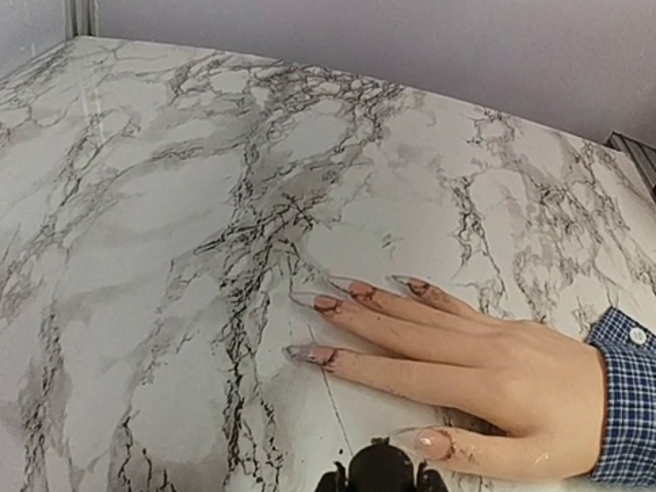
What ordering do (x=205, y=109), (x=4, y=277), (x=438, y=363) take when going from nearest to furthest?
(x=438, y=363), (x=4, y=277), (x=205, y=109)

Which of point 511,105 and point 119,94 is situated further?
point 511,105

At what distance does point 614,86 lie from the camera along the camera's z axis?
0.45m

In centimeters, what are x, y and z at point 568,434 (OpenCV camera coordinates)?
(10.2, 8.2, 16.7)

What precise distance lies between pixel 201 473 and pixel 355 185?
8.57 inches

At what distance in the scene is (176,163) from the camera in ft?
1.04

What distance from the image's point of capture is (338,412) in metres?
0.20

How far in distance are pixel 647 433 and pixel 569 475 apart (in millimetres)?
40

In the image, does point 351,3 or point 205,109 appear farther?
point 351,3

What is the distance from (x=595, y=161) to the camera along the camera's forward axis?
413mm

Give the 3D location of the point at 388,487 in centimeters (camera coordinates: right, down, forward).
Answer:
(1.1, 4.8, 8.2)

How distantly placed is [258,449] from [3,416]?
0.12 meters

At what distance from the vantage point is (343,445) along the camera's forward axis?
0.609 feet

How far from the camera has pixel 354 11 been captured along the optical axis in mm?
471

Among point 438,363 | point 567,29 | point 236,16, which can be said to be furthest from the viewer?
point 236,16

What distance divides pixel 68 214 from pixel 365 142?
0.23m

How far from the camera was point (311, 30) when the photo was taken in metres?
0.49

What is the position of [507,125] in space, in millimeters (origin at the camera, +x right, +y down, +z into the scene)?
(183, -125, 435)

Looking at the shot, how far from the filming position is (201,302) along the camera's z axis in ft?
0.76

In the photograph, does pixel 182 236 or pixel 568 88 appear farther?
pixel 568 88

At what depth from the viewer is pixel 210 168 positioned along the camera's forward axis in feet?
1.03

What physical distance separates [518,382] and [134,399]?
0.17m

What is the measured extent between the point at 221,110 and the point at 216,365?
9.61 inches
